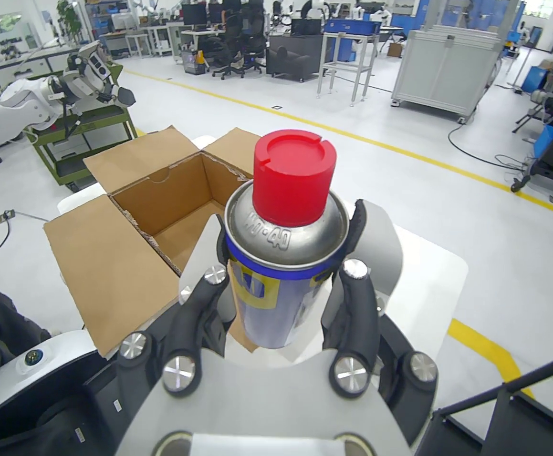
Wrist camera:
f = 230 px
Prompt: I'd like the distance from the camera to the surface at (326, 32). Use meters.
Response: Approximately 2.751 meters.

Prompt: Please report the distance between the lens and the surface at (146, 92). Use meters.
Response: It's 3.345 meters away.

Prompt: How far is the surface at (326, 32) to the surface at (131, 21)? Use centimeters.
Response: I get 436.8 centimeters.

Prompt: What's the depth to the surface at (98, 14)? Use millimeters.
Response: I'd estimate 3972 millimeters.

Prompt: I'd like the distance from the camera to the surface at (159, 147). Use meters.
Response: About 0.528 meters from the camera.

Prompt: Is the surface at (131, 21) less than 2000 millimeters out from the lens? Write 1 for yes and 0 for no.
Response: 0

